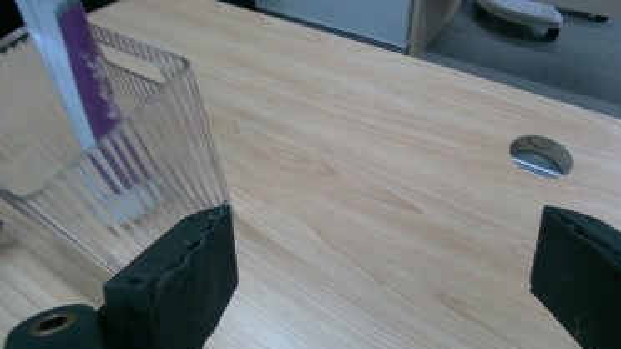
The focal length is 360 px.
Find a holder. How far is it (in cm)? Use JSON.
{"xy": [109, 176], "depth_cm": 15.6}
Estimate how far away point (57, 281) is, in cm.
23.4
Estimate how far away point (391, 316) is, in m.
0.21
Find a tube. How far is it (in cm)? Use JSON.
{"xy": [84, 82], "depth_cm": 19.6}
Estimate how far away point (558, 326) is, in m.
0.21
